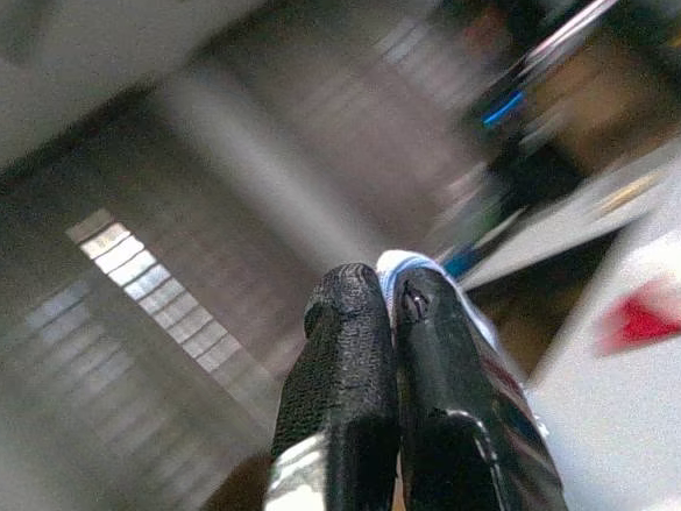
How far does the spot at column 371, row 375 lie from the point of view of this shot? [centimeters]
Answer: 6.2
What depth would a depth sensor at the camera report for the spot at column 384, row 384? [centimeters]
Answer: 6.2
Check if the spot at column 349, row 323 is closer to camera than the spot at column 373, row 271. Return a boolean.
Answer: true
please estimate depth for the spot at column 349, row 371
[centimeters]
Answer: 6.2
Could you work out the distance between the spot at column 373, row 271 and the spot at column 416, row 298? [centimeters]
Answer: 1.7
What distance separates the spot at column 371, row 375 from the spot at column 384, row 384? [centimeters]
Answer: 0.2
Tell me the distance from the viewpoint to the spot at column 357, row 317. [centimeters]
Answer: 7.3
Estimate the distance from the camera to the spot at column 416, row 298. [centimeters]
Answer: 7.7
